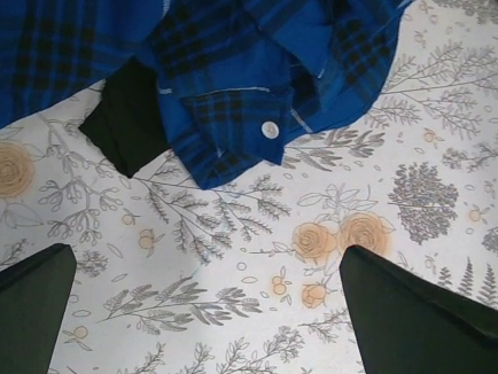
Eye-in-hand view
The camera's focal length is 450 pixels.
On which side, left or right, of the fingers is the shirt @ <264, 20>? Answer: Right
Depth reading at the shirt @ <264, 20> (mm)? Answer: 221 millimeters
